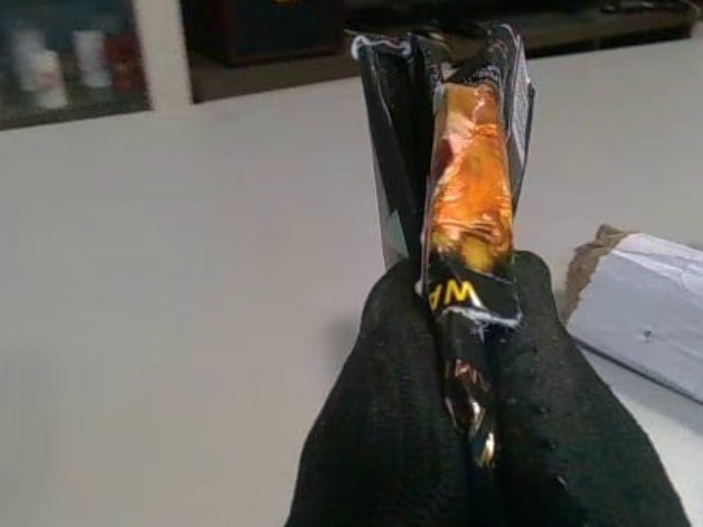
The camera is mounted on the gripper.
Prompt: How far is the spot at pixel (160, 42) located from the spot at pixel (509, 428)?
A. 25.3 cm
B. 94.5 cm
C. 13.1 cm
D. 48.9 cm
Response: B.

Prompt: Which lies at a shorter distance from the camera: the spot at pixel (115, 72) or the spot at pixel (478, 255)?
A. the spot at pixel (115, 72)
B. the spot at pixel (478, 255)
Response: B.

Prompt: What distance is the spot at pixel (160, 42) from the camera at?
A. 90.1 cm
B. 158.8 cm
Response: A.

